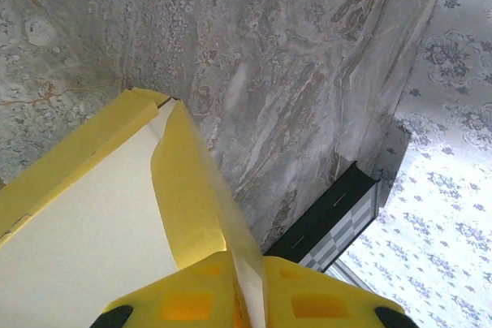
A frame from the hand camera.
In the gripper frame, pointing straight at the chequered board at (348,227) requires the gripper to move down.
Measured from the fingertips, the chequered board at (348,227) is 43 centimeters away.
